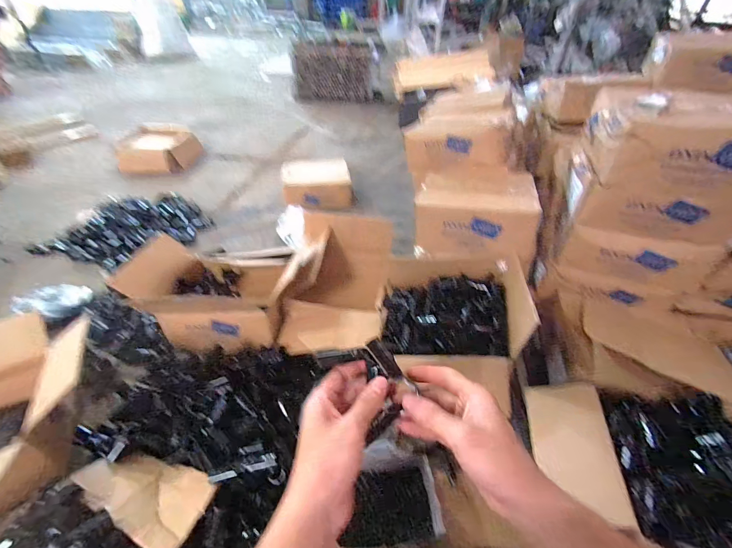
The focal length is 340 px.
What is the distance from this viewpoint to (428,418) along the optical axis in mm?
308

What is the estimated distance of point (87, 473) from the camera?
25.49 inches

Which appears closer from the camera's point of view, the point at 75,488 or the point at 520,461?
the point at 520,461

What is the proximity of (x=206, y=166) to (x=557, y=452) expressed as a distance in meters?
2.323

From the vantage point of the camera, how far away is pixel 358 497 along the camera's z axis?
2.349 feet

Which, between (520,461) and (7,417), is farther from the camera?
(7,417)

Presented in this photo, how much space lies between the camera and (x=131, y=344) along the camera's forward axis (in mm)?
1007

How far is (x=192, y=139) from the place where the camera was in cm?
209.2

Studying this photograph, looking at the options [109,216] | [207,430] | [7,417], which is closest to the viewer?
[207,430]

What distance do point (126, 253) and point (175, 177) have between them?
0.970 metres

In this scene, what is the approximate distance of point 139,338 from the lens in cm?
102.3

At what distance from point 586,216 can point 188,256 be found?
1112 mm

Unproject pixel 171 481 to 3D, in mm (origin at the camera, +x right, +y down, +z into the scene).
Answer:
(-386, 412, 673)

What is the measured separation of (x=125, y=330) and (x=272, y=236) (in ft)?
2.312

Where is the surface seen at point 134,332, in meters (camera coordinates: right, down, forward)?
(-0.705, 0.179, 1.036)

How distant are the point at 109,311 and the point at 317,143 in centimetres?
168.5

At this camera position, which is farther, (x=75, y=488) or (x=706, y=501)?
(x=75, y=488)

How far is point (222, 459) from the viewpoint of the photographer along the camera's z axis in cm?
67.9

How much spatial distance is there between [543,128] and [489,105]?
39.2 centimetres

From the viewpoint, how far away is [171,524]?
0.605 metres

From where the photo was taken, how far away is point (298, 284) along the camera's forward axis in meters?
1.004

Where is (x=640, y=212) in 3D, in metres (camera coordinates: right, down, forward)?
(0.625, -0.141, 0.773)

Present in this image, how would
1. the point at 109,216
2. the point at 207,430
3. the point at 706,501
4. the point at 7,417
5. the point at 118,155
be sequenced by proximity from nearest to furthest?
the point at 706,501 → the point at 207,430 → the point at 7,417 → the point at 109,216 → the point at 118,155
